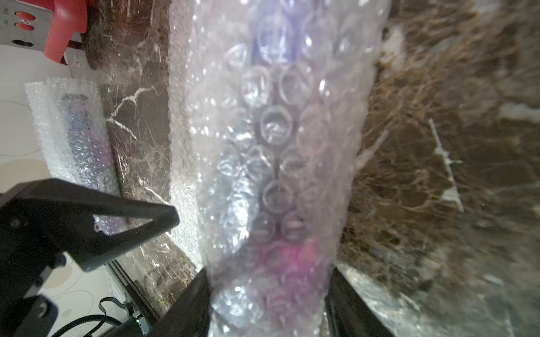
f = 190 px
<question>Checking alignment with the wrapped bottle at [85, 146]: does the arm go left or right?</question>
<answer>Left</answer>
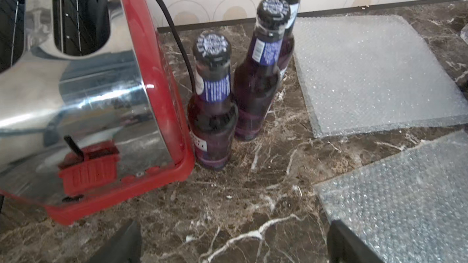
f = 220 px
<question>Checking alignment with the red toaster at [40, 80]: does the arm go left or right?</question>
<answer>Left</answer>
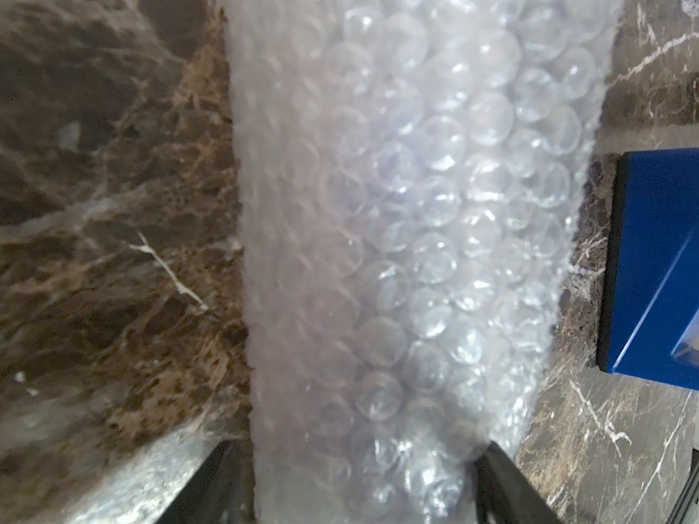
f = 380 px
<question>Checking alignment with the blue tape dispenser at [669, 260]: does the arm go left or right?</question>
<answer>Right</answer>
